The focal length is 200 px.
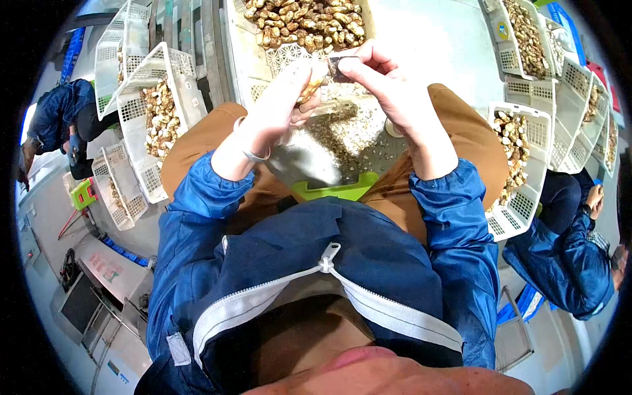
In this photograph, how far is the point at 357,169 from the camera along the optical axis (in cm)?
81.1

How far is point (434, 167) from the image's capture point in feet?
0.71

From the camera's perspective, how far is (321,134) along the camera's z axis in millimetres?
750

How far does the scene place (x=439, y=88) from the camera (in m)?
0.43

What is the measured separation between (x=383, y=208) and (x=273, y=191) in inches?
9.74

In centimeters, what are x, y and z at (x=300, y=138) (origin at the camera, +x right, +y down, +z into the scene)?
(-10.6, -23.5, 77.0)

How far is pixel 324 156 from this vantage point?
0.80 metres

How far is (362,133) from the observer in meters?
0.73

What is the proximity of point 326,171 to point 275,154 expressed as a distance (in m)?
0.23

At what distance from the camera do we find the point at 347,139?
0.75m

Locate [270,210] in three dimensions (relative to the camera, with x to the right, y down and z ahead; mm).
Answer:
(-107, 23, 374)

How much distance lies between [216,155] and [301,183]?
607 millimetres

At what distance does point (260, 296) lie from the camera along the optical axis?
0.09m

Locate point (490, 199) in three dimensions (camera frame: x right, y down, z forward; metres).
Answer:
(0.277, 0.002, 0.261)

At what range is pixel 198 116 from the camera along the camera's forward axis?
1.579ft
